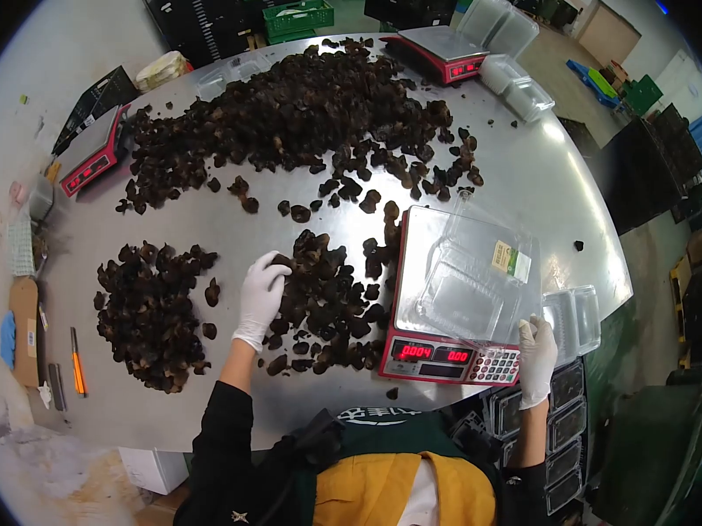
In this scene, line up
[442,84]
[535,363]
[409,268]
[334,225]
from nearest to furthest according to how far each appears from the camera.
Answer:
1. [535,363]
2. [409,268]
3. [334,225]
4. [442,84]

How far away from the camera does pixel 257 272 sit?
0.419m

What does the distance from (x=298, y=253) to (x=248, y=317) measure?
183mm

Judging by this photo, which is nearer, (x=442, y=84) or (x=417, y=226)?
(x=417, y=226)

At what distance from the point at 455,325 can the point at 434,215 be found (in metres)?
0.198

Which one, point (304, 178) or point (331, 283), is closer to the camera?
point (331, 283)

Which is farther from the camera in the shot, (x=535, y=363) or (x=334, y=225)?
(x=334, y=225)

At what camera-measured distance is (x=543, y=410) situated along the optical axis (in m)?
0.275

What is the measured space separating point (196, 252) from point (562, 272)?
92.8cm

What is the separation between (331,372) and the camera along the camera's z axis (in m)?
0.486

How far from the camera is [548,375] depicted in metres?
0.298

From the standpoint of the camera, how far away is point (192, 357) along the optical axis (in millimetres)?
464

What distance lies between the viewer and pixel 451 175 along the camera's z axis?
1.985 feet

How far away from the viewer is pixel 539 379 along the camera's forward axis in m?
0.290

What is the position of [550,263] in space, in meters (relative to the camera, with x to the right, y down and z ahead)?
(0.526, -0.006, 0.567)

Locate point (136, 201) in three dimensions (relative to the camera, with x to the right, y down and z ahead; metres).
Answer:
(-0.617, -0.187, 0.581)

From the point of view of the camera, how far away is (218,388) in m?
0.347

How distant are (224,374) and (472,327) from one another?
16.12 inches

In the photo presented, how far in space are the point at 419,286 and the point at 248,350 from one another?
28.8cm

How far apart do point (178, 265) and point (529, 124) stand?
115.3 centimetres

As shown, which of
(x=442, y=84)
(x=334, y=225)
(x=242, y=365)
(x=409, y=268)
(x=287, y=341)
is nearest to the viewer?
(x=242, y=365)

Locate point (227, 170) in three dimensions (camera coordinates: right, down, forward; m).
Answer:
(-0.316, -0.242, 0.614)

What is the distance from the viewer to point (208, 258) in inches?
20.79
